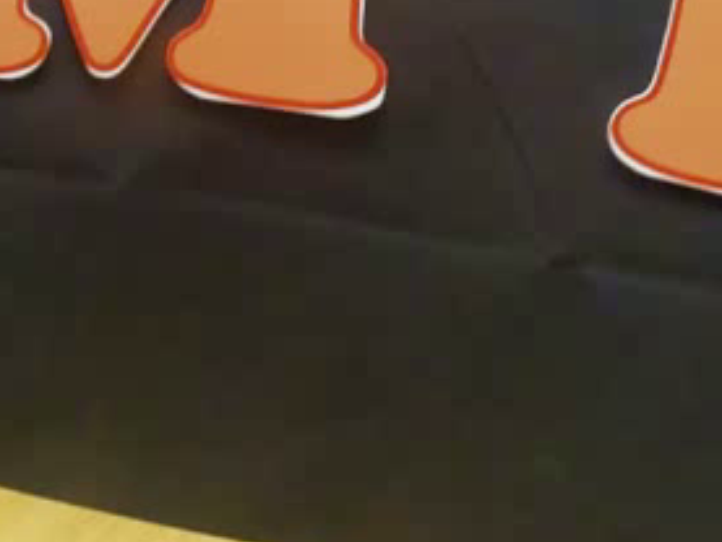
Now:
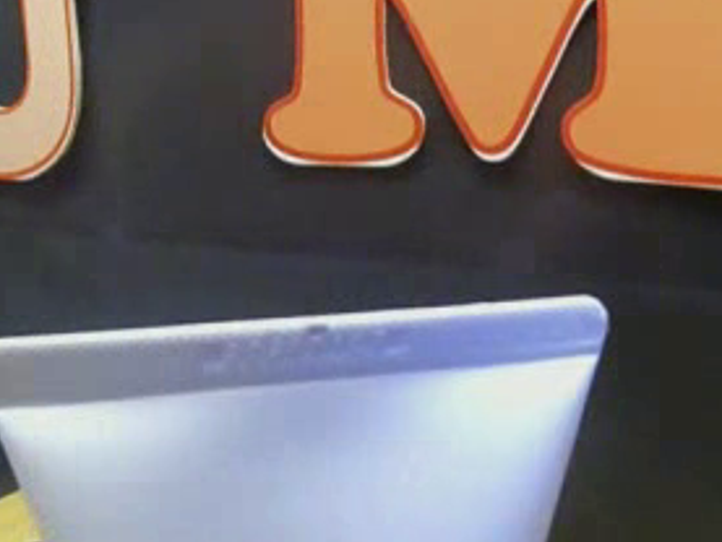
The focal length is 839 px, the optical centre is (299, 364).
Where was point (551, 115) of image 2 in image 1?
[159, 40]
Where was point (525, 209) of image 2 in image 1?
[129, 126]
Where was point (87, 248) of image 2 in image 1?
out of view
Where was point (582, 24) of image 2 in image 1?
out of view
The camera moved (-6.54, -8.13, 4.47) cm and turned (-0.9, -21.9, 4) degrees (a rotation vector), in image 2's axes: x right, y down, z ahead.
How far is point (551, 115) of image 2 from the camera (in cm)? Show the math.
Same point in image 1: (159, 40)
Lens distortion: too large to triangulate
Depth by eye ~ 47.2 cm
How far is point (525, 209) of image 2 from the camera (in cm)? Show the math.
Same point in image 1: (129, 126)
Lens distortion: too large to triangulate
Depth by eye ~ 50.6 cm
